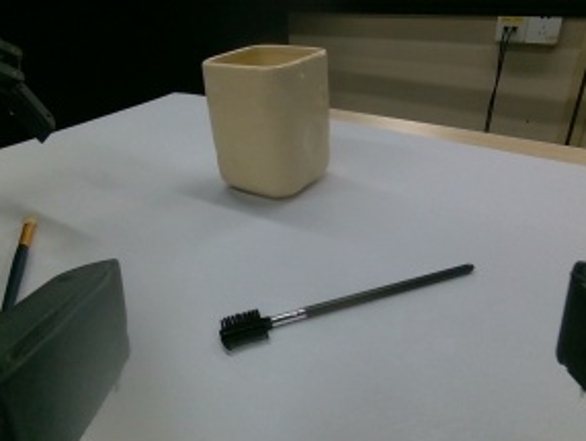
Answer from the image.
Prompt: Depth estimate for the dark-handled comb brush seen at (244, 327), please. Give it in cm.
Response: 24.8

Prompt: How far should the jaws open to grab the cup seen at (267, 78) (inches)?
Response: 3.8

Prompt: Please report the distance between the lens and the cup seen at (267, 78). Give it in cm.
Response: 32.1

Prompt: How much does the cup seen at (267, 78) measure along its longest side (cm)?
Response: 13.9

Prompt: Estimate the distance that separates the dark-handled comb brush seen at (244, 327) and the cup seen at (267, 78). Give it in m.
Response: 0.181

